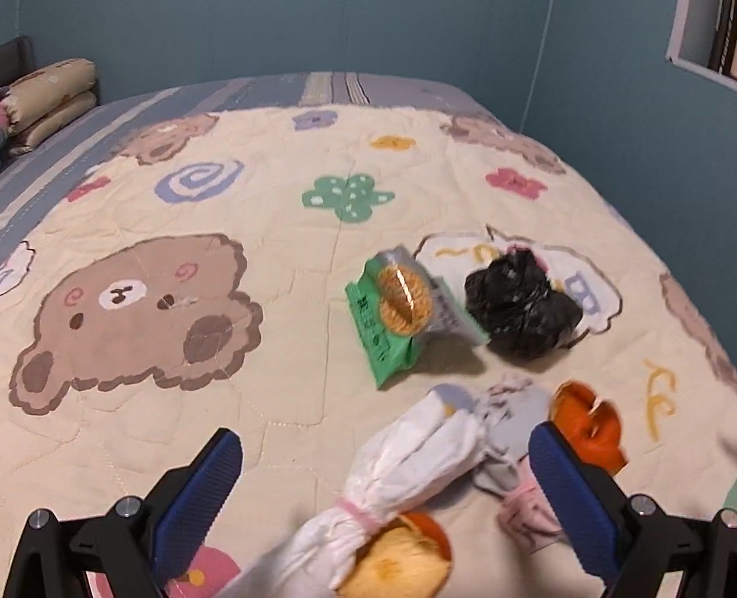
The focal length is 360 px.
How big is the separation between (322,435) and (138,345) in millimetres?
152

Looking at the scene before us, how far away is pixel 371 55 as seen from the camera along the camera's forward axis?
130.2 centimetres

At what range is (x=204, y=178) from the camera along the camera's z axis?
0.402 m

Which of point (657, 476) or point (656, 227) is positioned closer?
point (657, 476)

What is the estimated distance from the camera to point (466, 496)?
16.5cm

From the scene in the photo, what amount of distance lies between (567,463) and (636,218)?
103.9 cm

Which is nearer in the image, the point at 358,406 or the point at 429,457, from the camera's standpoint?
the point at 429,457

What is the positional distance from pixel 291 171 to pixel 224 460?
37.9 cm

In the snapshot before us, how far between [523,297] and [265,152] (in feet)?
1.271

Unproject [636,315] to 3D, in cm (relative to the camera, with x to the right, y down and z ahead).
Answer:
(24.6, 1.0, 26.9)

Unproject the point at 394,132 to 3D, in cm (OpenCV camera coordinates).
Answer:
(3.7, -25.5, 51.4)

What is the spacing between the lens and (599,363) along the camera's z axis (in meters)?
0.235

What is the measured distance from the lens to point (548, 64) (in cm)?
118.7

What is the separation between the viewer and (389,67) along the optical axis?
1338 mm

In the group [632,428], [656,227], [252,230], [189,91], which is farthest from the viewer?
[189,91]

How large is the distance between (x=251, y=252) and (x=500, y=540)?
11.07 inches

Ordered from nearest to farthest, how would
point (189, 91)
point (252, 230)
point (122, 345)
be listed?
1. point (122, 345)
2. point (252, 230)
3. point (189, 91)

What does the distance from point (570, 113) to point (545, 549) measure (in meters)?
1.432

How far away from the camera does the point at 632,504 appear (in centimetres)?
5.7

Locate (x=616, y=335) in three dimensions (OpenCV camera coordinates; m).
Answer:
(0.208, 0.027, 0.253)

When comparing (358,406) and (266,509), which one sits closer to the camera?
(266,509)

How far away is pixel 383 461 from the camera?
151 mm

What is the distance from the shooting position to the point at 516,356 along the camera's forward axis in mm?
236
